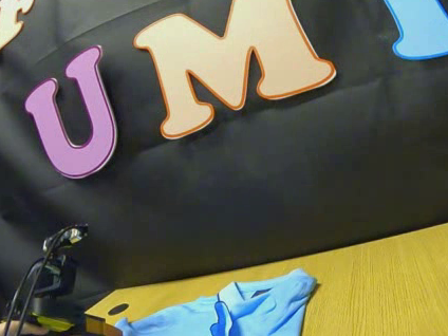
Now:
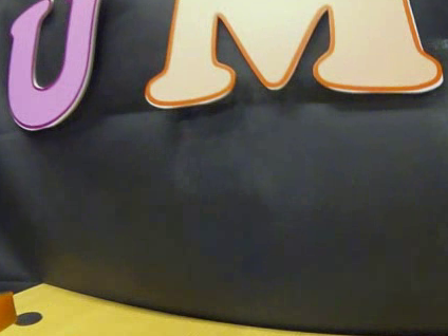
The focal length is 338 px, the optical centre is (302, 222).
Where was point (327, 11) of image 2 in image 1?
[252, 50]
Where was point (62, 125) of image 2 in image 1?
[106, 167]
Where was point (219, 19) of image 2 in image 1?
[188, 73]
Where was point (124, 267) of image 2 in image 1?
[181, 246]
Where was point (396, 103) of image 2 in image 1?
[313, 94]
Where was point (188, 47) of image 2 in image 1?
[176, 96]
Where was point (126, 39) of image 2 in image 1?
[130, 98]
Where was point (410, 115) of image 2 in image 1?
[324, 99]
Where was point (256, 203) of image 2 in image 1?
[251, 179]
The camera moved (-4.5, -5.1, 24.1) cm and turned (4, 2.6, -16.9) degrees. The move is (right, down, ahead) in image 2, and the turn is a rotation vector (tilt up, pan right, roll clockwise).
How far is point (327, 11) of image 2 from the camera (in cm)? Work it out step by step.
Match in image 1: (252, 50)
Lens distortion: too large to triangulate
Depth: about 33.1 cm
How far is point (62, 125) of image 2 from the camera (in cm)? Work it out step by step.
Match in image 1: (106, 167)
Lens distortion: too large to triangulate
Depth: about 39.4 cm
